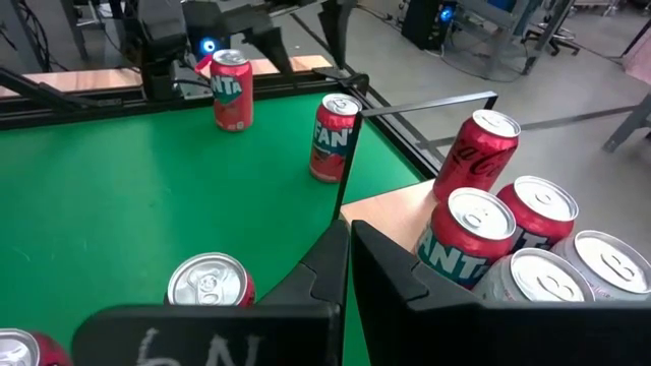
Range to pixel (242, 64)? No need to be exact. Close to 50 cm.
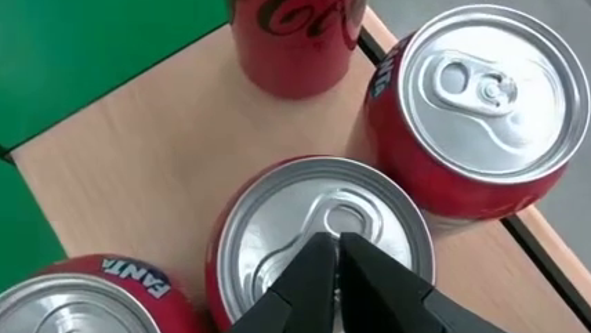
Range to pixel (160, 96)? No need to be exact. Close to 25 cm.
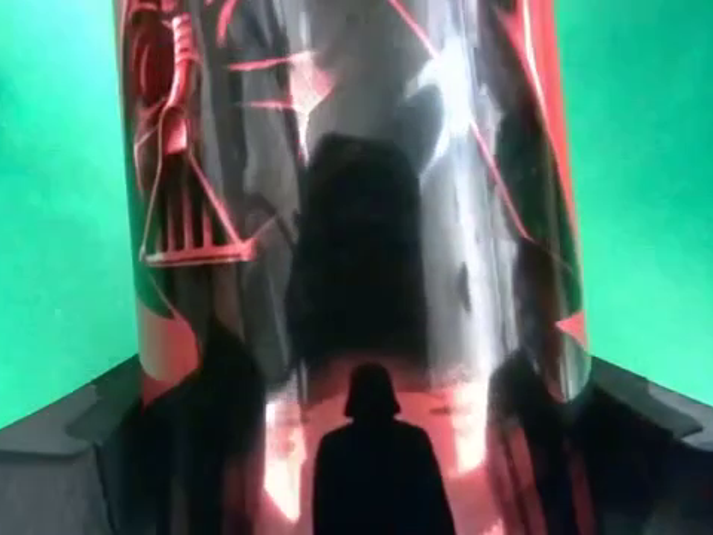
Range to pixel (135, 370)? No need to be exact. Close to 7 cm.
